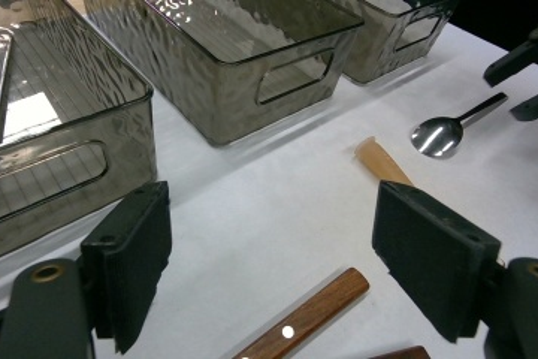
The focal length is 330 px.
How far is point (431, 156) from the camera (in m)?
0.29
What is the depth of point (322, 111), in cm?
31.3
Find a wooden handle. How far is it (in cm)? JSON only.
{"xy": [310, 317], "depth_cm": 17.8}
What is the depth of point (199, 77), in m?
0.23
